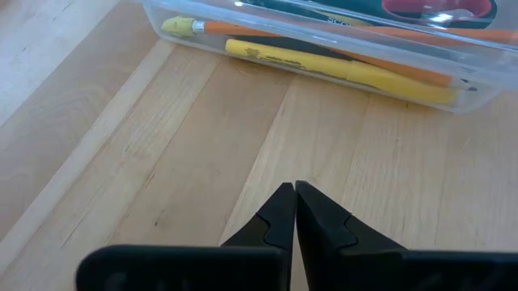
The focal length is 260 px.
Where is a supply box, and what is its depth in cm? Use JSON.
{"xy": [425, 52], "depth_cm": 11.9}
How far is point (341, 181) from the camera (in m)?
0.13
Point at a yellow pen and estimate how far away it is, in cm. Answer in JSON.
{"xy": [353, 71], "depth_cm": 13.7}
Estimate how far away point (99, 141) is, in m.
0.14
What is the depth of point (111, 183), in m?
0.13
